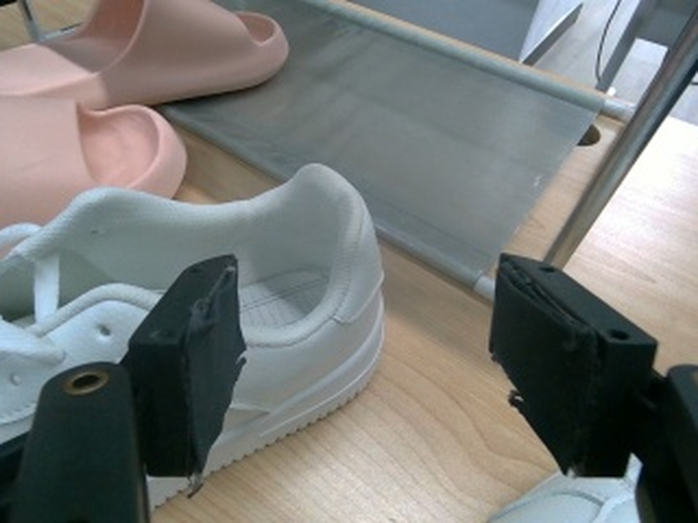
Say how much deeper the spot at pixel (561, 29) sits than the white sneaker located at (286, 369). Measure in cm.

about 182.4 centimetres

Say how much deeper the spot at pixel (491, 144) sits than the spot at pixel (666, 321). Measure in cm.

about 9.3 centimetres

Say how much deeper the spot at pixel (184, 51) sits than the spot at pixel (402, 360). Measure in cm.

about 11.0 centimetres

Give me the depth of the spot at pixel (681, 112). Measure in cm.

about 172.8 centimetres

In this picture, how far from the camera is the spot at pixel (358, 365) in cm?

about 21.2 centimetres

